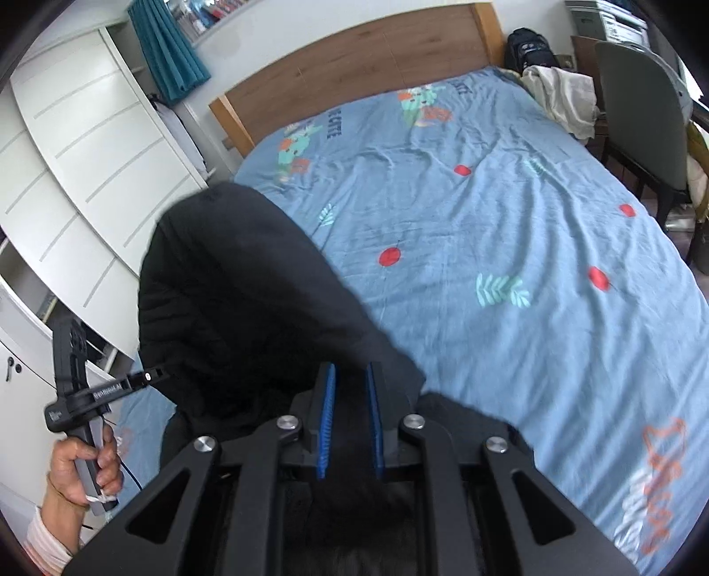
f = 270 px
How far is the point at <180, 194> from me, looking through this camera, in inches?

47.5 in.

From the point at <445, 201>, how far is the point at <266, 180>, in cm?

78.5 cm.

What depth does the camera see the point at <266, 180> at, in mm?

1002 mm.

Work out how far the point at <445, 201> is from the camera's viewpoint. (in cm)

49.8 cm.

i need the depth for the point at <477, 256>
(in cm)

39.2 cm.

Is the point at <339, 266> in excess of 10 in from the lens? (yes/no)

Yes.

